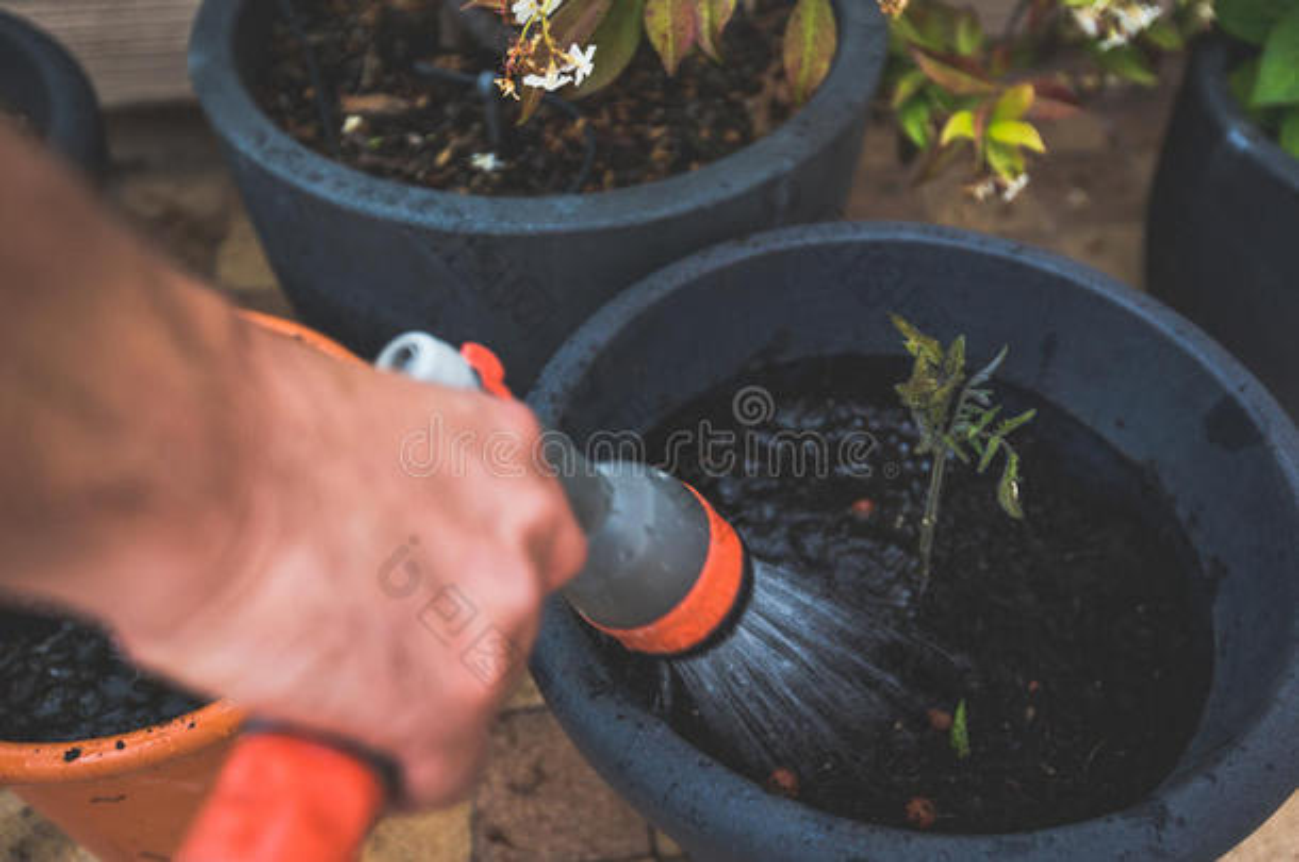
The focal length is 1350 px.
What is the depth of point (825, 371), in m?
0.822
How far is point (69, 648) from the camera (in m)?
0.811
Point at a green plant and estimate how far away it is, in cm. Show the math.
Location: (957, 424)
Edge pixels: (923, 592), (935, 339)
Apparent size = sqrt((935 - 923)**2 + (592 - 339)**2) = 253 px
Real size ~ 13.0 cm
Depth = focal length * real size / apparent size = 1350 * 13.0 / 253 = 69.4 cm
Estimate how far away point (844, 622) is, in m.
0.751
